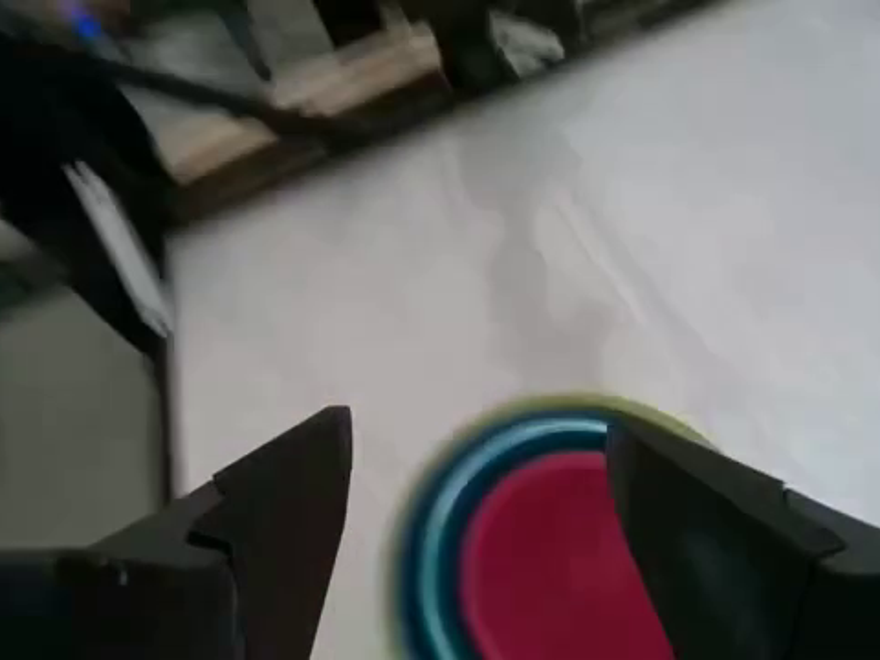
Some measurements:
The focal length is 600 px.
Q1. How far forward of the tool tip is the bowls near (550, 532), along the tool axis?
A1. 15.6 cm.

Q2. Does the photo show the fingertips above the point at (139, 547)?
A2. Yes.

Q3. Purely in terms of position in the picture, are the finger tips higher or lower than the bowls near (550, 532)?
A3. Higher.

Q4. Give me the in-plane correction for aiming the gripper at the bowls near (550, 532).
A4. 5.5 cm right and 15.0 cm down.

